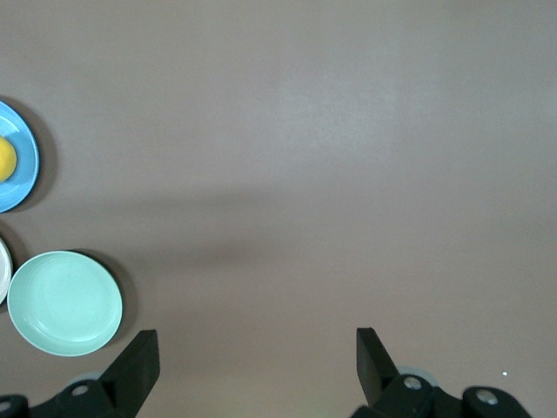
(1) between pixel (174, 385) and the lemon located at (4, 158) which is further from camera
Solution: pixel (174, 385)
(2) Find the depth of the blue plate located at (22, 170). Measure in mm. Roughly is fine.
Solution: 561 mm
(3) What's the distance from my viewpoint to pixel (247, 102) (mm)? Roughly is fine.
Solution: 557 mm
